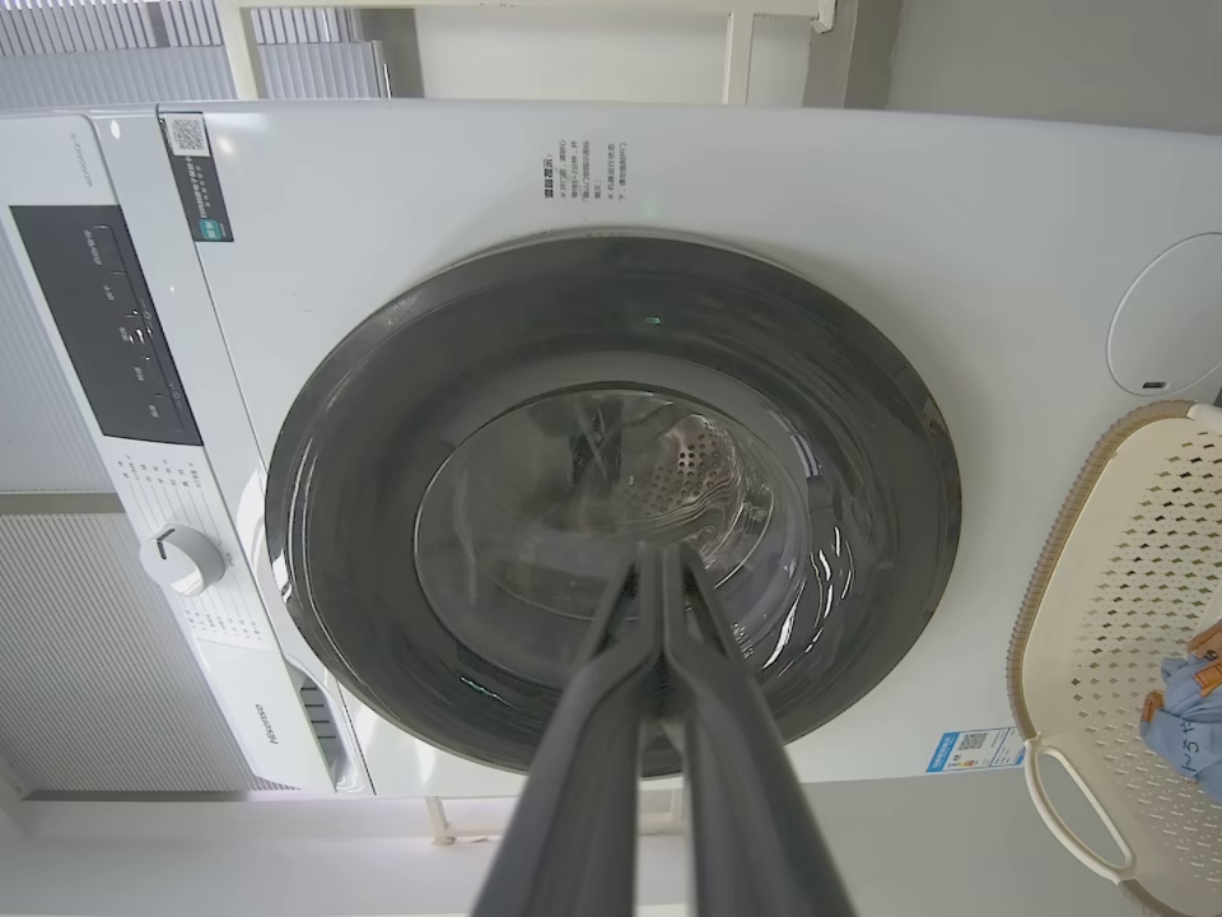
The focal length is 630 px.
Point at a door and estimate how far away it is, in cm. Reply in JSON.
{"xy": [362, 422], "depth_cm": 36.2}
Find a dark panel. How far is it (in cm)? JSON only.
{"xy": [103, 326], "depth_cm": 37.8}
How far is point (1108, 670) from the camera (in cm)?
47.6
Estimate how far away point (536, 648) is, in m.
0.539
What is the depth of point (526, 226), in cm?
35.3
